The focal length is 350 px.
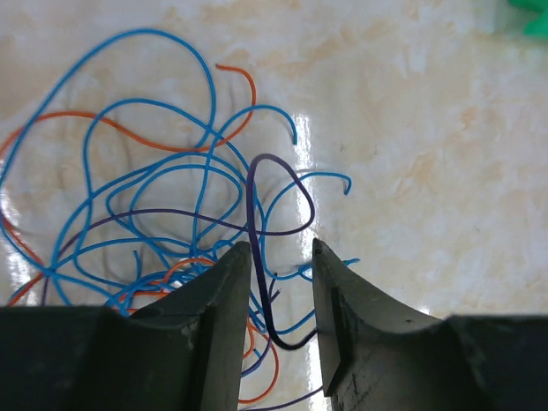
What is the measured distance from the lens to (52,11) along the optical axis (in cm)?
14.9

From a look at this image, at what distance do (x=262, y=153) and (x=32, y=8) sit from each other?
0.12 meters

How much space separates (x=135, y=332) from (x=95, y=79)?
0.508ft

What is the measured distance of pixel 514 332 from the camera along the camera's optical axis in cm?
3.2

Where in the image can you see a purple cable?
[251,200]

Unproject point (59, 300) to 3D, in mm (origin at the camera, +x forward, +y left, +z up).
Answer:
(174, 109, -48)

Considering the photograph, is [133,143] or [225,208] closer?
[133,143]

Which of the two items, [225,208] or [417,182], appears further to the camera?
[417,182]

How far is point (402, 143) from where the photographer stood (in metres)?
0.22

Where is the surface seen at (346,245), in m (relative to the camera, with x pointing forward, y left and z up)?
(0.219, -0.046, -0.026)

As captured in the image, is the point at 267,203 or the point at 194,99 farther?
the point at 267,203

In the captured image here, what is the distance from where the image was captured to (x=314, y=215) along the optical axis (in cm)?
20.8

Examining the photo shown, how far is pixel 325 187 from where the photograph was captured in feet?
0.68

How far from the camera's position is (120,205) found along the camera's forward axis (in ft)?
0.57

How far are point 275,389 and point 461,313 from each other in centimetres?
15.5

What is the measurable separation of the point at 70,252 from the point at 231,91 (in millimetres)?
115

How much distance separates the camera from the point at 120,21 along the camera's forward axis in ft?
0.52

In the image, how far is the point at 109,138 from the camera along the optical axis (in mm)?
166
